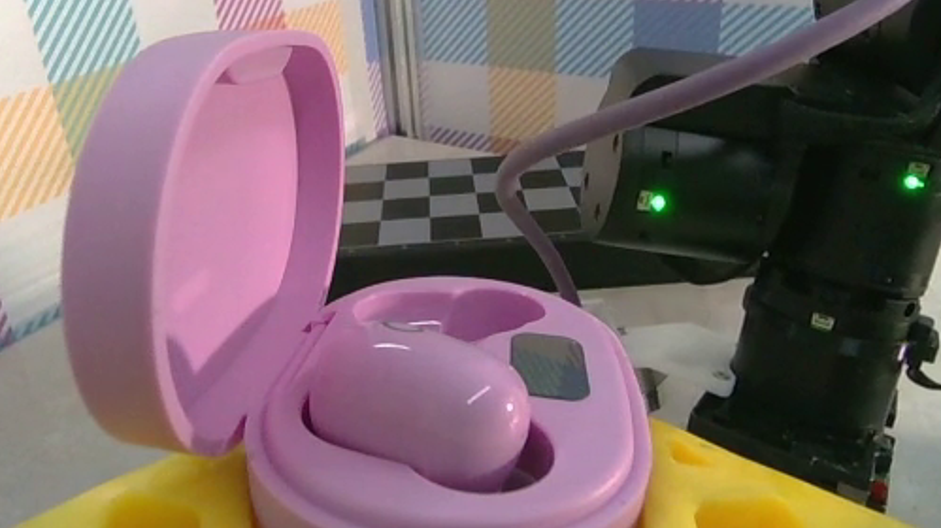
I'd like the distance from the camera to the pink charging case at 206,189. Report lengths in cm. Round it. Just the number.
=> 8
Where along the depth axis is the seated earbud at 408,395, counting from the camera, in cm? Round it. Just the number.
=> 7
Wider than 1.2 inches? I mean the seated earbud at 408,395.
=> no
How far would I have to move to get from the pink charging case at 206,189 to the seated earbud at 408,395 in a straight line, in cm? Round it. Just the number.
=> 3
